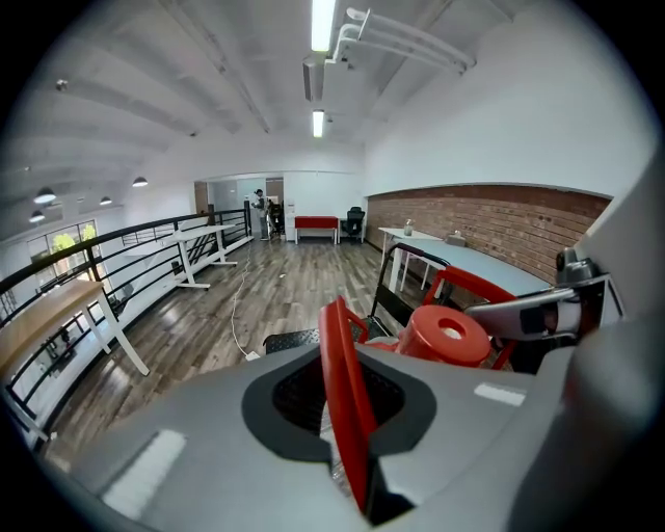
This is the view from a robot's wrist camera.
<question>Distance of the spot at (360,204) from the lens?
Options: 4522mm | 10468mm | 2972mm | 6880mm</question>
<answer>2972mm</answer>
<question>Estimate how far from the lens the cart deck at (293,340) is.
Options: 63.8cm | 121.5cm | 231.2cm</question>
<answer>63.8cm</answer>
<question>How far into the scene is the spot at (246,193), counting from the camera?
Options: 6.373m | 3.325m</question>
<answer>3.325m</answer>
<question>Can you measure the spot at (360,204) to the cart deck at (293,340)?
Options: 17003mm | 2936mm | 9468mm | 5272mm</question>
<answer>2936mm</answer>
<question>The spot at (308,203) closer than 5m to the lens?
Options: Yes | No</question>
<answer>Yes</answer>
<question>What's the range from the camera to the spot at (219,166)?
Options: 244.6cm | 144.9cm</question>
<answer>244.6cm</answer>
